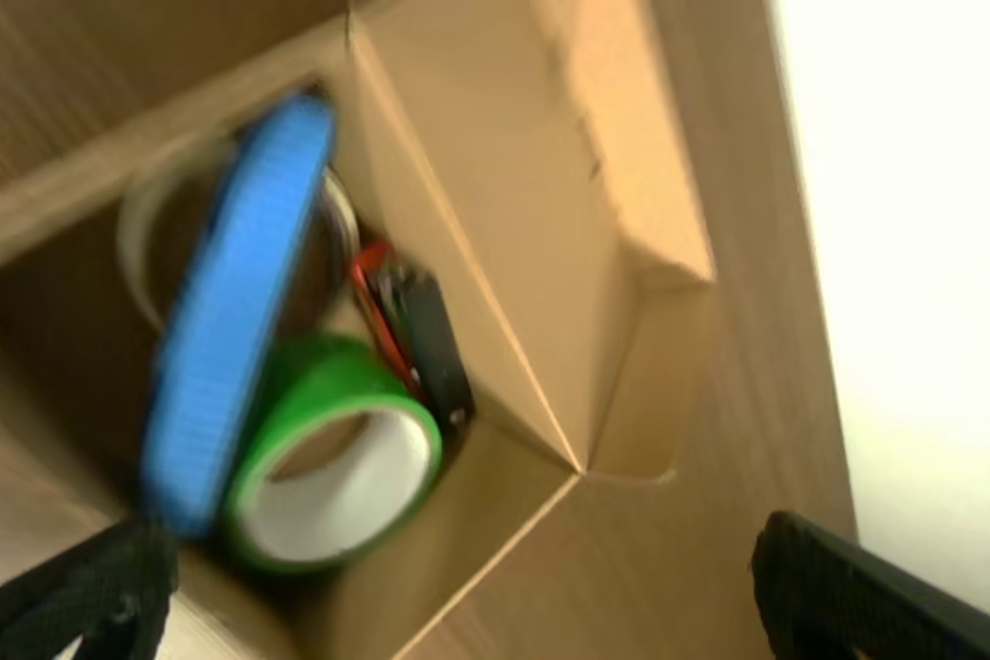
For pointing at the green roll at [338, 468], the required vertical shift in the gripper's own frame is down.
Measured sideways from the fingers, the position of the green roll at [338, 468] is 6.5 cm left.
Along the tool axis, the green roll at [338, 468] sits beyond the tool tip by 15.8 cm.
